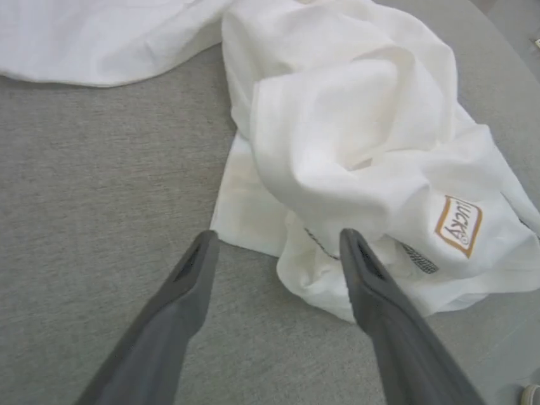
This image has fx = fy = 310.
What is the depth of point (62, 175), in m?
0.140
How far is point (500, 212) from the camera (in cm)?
18.2
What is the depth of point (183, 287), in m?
0.079
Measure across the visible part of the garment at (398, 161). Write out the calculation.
Physical size ≈ 16.9 cm
Opposite edges: (227, 161), (506, 161)
Size in the image = 506 - 227 = 279 px
